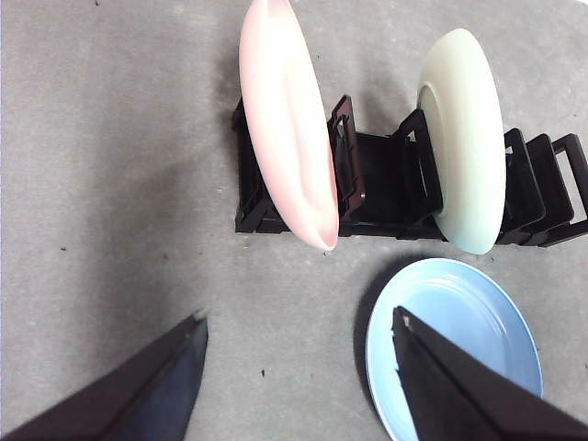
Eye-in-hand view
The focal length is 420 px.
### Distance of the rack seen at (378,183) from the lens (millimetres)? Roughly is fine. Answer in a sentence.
The rack seen at (378,183) appears at a camera distance of 440 mm.

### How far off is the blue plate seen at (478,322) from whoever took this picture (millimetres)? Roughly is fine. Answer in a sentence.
The camera's distance to the blue plate seen at (478,322) comes out to 429 mm.

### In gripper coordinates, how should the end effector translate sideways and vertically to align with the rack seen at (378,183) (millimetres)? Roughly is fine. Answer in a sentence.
In the gripper's own frame, pointing the fingers straight at the rack seen at (378,183) calls for a shift of 80 mm right and 46 mm down.

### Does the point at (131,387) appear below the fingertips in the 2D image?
Yes.

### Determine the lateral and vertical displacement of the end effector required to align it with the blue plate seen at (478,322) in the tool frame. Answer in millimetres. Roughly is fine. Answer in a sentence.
The alignment correction needed for the blue plate seen at (478,322) in the tool frame is 180 mm right and 176 mm down.

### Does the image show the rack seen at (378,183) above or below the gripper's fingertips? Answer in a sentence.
The rack seen at (378,183) appears above the gripper's fingertips in the image.

